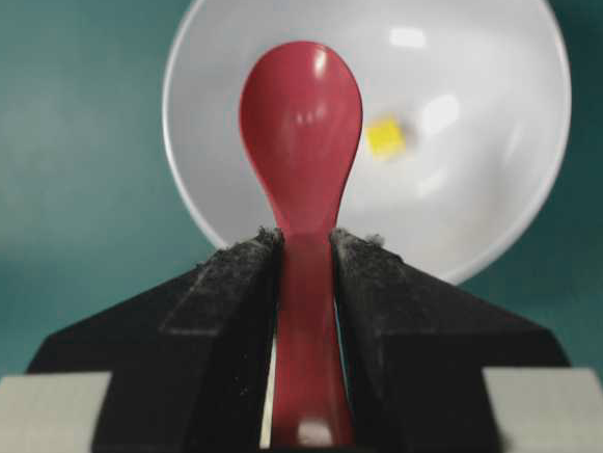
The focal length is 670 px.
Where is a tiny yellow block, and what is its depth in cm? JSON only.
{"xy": [385, 138], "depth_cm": 28.7}
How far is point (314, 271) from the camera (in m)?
0.157
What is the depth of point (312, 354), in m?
0.143
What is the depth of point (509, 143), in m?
0.266
